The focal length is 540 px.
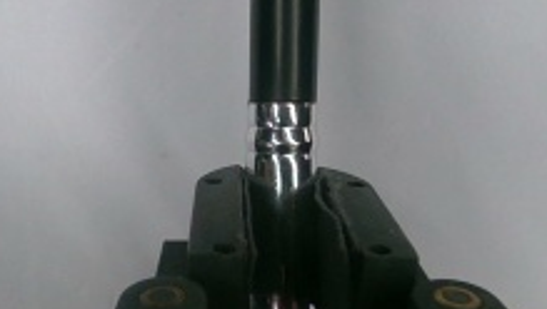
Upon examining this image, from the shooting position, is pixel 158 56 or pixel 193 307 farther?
pixel 158 56

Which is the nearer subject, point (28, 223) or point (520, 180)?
point (28, 223)

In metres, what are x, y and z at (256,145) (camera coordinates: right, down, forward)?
(-0.003, -0.001, 0.086)

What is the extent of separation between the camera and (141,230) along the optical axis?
0.147 metres

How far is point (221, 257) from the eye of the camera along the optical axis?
2.82 inches

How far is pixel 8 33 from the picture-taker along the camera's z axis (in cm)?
13.7

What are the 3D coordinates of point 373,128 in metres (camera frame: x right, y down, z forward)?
(0.028, -0.007, 0.156)

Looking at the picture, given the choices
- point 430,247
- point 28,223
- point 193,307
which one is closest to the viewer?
point 193,307

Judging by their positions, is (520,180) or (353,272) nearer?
(353,272)

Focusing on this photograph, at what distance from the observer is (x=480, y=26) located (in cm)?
15.9

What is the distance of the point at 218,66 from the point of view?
147mm

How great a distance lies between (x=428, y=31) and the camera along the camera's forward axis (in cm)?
15.6

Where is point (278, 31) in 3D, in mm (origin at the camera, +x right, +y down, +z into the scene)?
(1, -18, 80)

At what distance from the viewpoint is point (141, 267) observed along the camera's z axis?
0.485 feet

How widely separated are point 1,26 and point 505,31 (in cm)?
13.6

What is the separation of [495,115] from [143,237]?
0.349 ft

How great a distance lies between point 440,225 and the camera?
162 mm

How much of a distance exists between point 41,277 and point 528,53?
15.1 centimetres

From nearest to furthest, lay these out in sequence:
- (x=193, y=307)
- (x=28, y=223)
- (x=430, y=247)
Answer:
(x=193, y=307) → (x=28, y=223) → (x=430, y=247)

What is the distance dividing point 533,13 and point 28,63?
13.9 cm

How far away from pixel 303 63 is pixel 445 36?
89 millimetres

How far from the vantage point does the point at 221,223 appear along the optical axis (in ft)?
0.261
